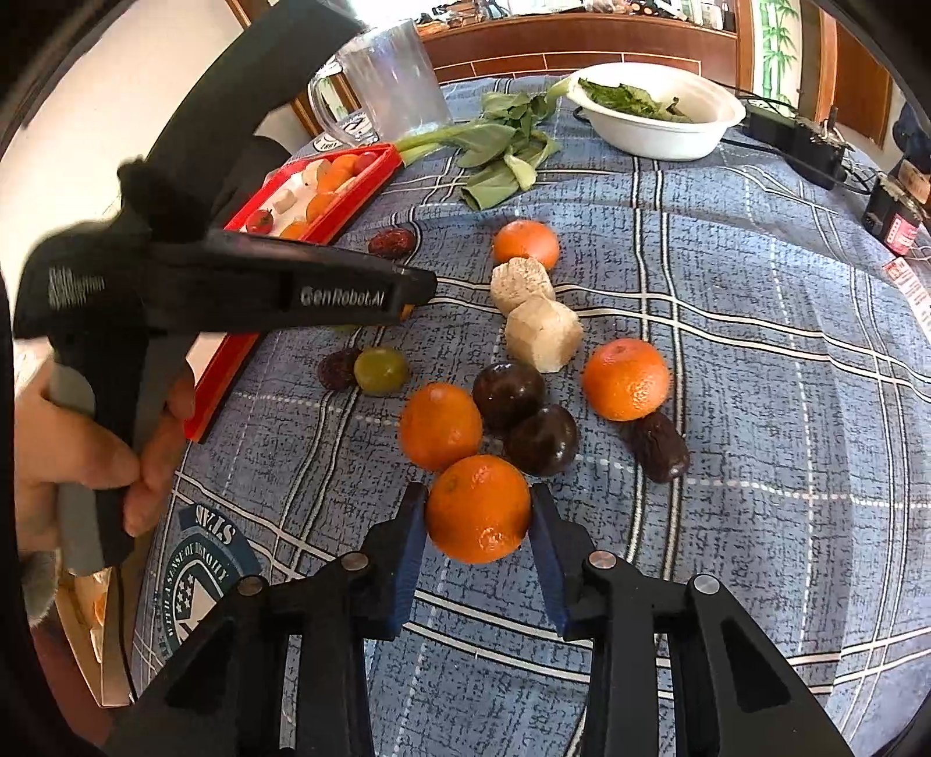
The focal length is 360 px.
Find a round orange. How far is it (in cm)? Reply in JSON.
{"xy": [476, 516], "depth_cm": 10.4}
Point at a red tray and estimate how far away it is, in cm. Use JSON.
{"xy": [234, 350], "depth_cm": 20.1}
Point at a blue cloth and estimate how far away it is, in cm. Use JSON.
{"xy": [748, 272], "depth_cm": 14.7}
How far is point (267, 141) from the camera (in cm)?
86.6
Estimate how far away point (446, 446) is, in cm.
12.6
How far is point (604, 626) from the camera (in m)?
0.059
